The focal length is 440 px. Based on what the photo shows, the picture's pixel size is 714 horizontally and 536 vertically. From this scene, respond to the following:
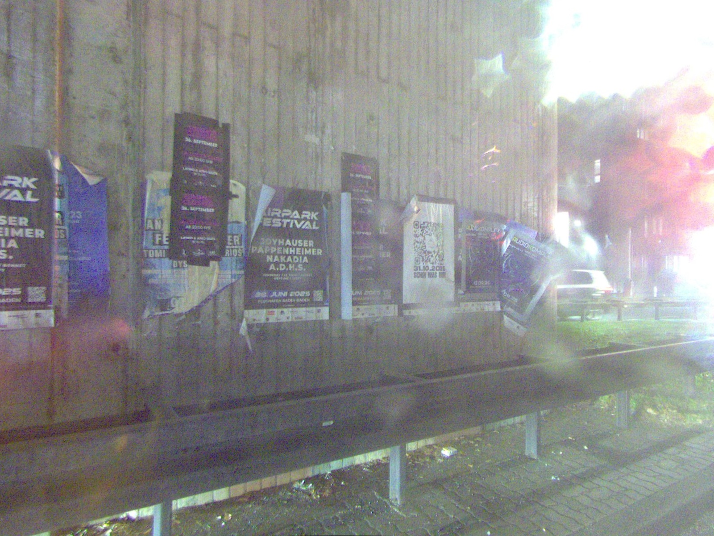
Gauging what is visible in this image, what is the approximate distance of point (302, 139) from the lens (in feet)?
9.51

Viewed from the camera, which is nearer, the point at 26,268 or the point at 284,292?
the point at 26,268

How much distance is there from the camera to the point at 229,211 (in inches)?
103

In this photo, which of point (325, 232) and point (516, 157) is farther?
point (516, 157)

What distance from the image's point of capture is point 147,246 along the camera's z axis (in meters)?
2.36

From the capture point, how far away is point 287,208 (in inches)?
112

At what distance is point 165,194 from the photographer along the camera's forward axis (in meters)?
2.41

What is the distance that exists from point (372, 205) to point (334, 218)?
35cm

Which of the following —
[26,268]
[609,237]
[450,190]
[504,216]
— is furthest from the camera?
[609,237]

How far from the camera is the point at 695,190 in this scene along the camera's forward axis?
177ft

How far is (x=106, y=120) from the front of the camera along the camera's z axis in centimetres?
230

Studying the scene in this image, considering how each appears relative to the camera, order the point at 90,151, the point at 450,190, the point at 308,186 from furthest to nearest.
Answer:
the point at 450,190 → the point at 308,186 → the point at 90,151

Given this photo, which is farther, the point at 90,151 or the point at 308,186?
the point at 308,186

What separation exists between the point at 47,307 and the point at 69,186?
61cm

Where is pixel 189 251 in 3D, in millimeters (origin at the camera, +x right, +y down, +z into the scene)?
(-958, -89, 2477)

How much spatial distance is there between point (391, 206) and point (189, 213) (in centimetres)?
150

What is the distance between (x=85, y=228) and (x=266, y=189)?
3.39ft

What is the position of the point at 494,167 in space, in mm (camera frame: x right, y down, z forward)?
(1237, -868, 4020)

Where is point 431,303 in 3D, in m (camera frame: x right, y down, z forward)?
(0.60, 0.28, 3.56)

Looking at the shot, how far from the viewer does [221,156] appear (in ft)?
8.50

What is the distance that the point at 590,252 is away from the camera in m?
44.7

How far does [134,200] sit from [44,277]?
0.57m

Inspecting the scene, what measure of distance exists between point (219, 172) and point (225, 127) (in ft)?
0.89
